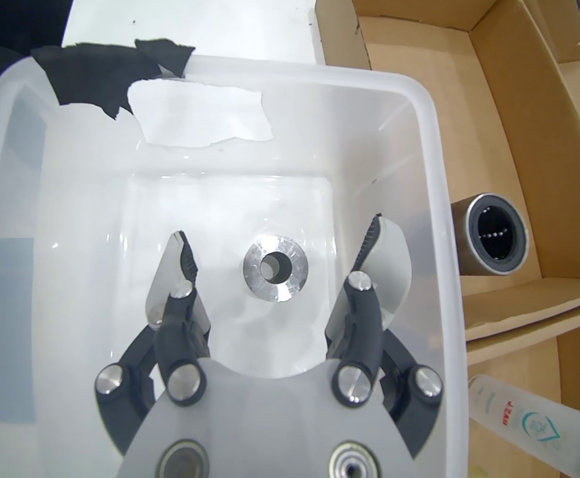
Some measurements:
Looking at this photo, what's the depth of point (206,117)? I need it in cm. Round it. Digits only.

12

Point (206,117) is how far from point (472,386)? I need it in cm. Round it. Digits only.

28

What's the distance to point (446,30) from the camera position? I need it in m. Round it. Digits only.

0.24

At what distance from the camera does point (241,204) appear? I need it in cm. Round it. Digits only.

18

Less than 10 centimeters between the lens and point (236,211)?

No.

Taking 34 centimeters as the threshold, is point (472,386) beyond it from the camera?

No.

